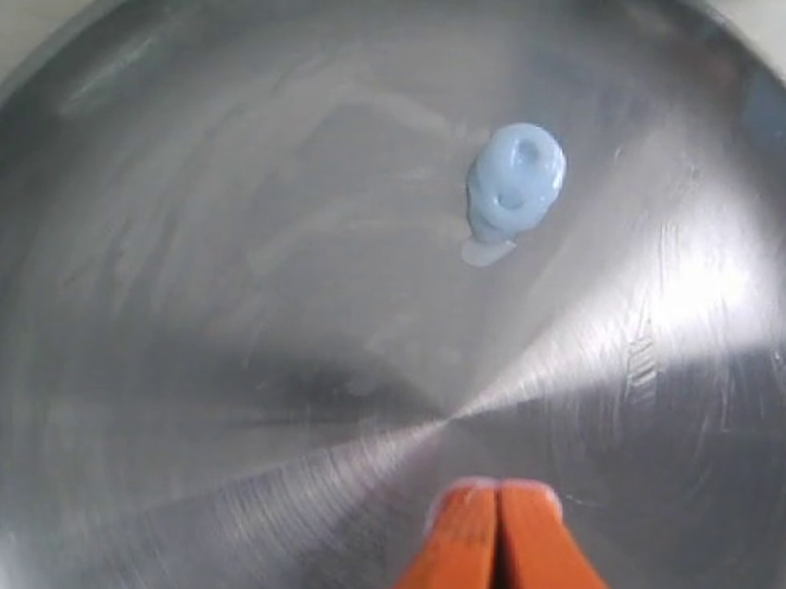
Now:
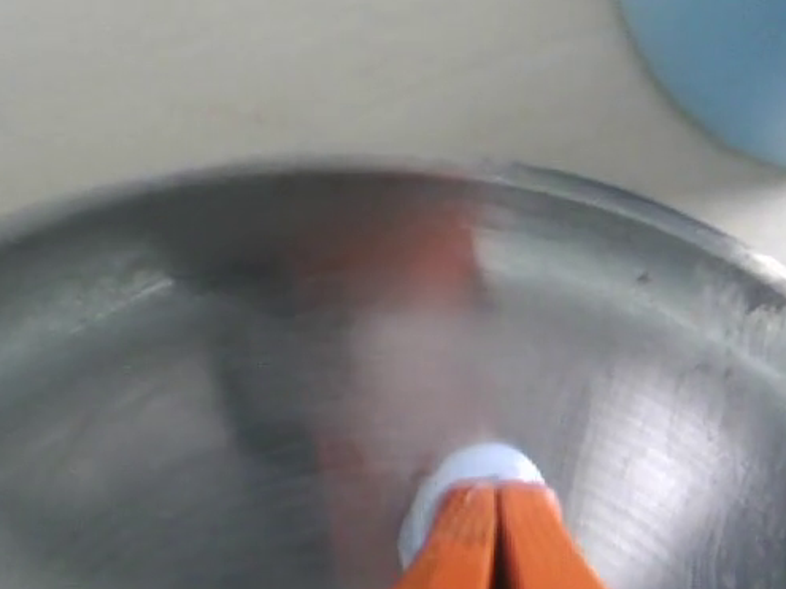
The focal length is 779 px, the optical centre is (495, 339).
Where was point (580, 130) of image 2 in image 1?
out of view
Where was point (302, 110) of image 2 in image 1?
out of view
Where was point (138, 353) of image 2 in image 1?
[310, 31]
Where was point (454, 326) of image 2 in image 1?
[497, 45]
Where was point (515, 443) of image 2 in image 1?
[533, 127]
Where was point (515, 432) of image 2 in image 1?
[534, 120]
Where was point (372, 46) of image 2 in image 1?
out of view
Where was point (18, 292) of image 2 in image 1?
out of view
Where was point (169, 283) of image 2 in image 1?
out of view
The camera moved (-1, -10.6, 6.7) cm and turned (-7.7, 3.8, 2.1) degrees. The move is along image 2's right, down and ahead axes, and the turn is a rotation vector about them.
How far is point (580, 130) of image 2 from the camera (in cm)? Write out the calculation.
Same point in image 1: out of view, so can't triangulate
Estimated depth ≈ 14.3 cm
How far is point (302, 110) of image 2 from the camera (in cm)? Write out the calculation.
Same point in image 1: out of view, so can't triangulate
Estimated depth ≈ 13.1 cm
